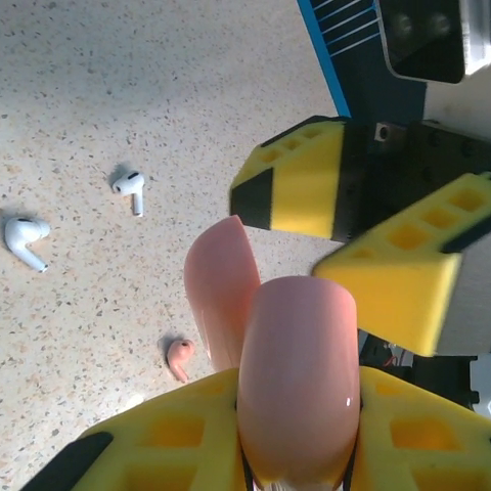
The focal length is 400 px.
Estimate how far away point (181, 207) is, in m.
0.330
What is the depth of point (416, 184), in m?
0.176
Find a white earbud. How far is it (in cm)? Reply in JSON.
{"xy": [21, 230], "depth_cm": 21.5}
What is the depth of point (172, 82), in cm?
34.3
